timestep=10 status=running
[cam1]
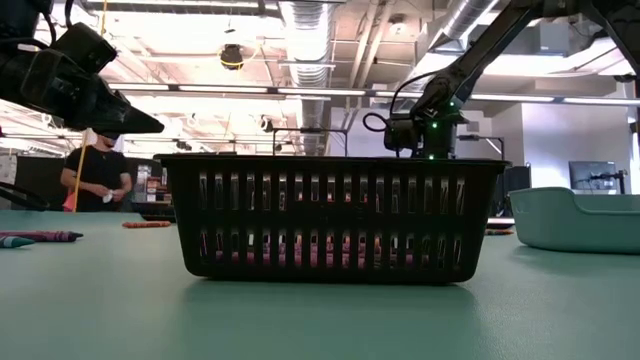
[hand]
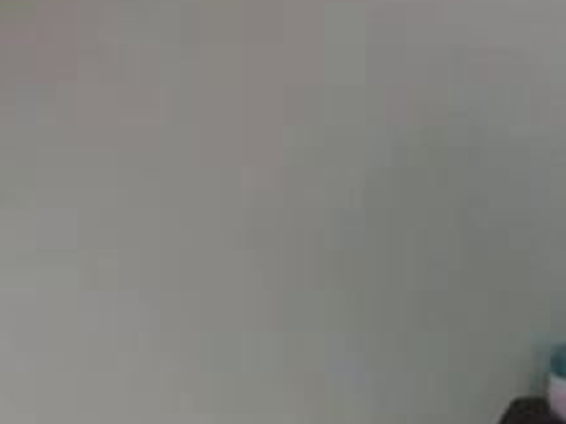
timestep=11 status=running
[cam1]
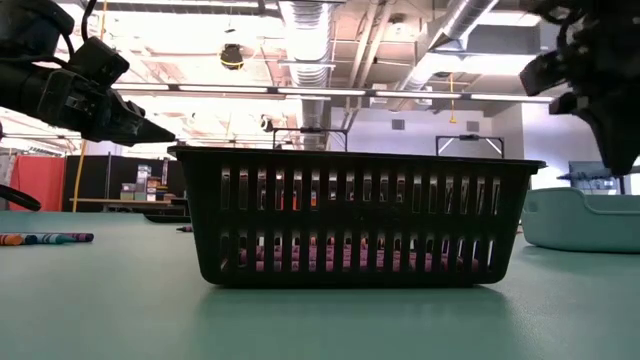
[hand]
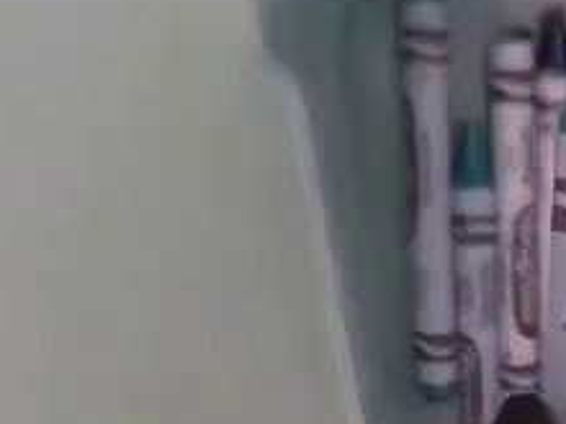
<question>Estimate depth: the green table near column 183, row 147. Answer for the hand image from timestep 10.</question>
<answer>~3.7 inches.</answer>
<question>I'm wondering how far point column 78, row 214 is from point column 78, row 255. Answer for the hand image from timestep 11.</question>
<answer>~0.4 inches.</answer>
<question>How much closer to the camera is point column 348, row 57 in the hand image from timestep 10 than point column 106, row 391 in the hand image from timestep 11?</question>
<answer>4.4 inches.</answer>
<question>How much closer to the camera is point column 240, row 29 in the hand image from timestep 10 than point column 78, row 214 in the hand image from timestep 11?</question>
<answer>4.0 inches.</answer>
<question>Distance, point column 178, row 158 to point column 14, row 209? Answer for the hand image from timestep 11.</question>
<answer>~1.4 inches.</answer>
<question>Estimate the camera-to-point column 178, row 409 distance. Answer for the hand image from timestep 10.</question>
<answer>~3.8 inches.</answer>
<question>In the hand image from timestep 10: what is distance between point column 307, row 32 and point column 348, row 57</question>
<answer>~0.2 inches.</answer>
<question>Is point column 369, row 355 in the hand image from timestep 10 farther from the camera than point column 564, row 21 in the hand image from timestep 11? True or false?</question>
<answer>False.</answer>
